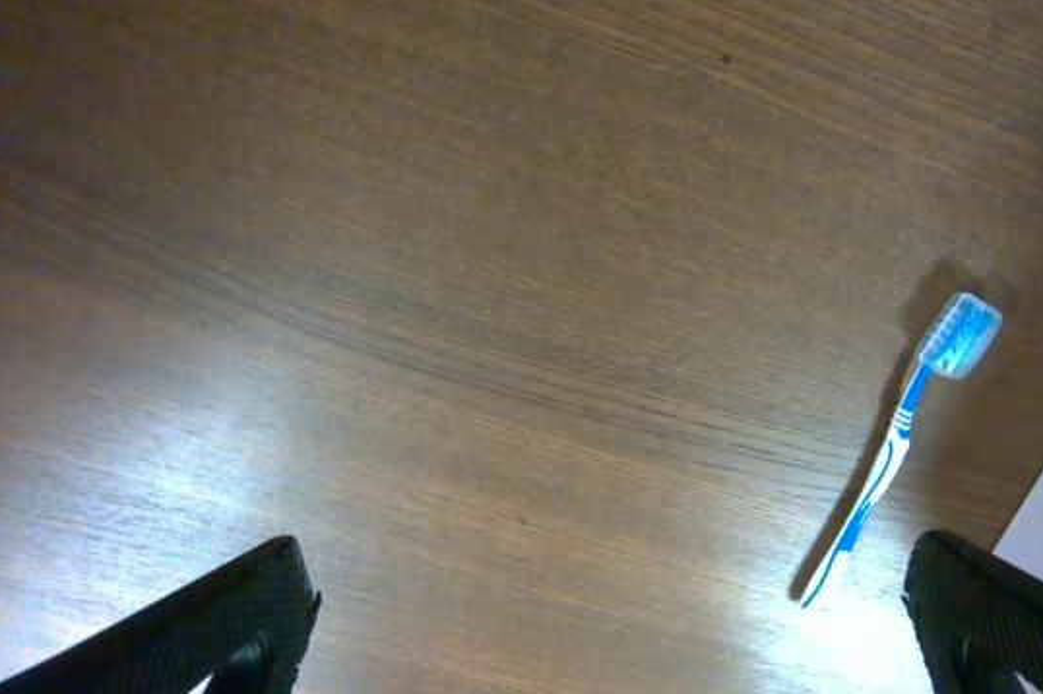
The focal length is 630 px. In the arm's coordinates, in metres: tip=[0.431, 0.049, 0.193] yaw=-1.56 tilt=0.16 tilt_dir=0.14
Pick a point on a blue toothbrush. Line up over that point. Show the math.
Blue toothbrush: at (960, 332)
Going straight down, the gripper lands at: (625, 289)
Offset right in the image ≈ 0.150 m
Offset up in the image ≈ -0.015 m
Image right, in the arm's axes = (cos(yaw), sin(yaw)) = (cos(-1.56), sin(-1.56)) = (0.011, -1.000)
Image up, in the arm's axes = (-sin(yaw), cos(yaw)) = (1.000, 0.011)
Move = offset right × image right + offset up × image up = 0.150 × (0.011, -1.000) + (-0.015) × (1.000, 0.011) = (-0.013, -0.150) m
Target = tip + move = (0.431, 0.049) + (-0.013, -0.150) = (0.418, -0.101) m
Length of the move = √((-0.013)² + (-0.150)²) = 0.151 m
Lined up already (within 0.02 m)? 0.151 ≥ 0.02, so no
